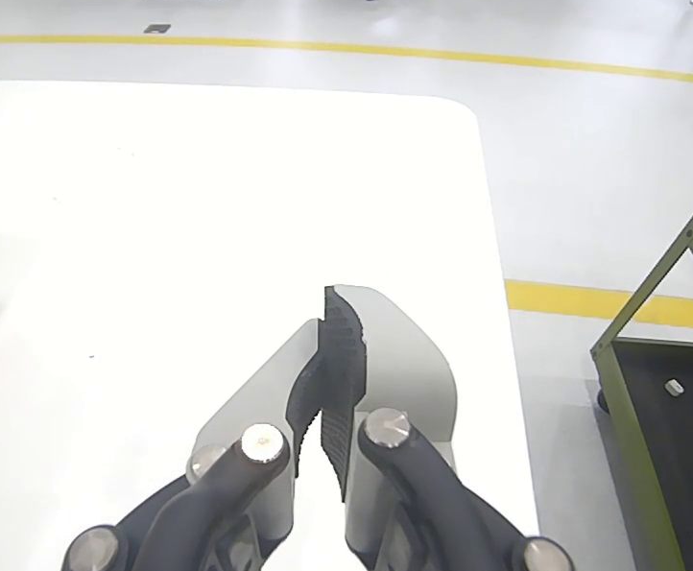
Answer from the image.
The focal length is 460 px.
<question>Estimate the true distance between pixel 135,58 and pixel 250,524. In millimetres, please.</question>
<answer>2497 millimetres</answer>
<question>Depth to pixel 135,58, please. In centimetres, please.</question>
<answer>211.5 centimetres</answer>
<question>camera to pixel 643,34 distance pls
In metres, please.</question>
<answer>2.440 metres</answer>
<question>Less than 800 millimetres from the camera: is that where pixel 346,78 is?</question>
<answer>no</answer>
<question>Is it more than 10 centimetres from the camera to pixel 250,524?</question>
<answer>no</answer>
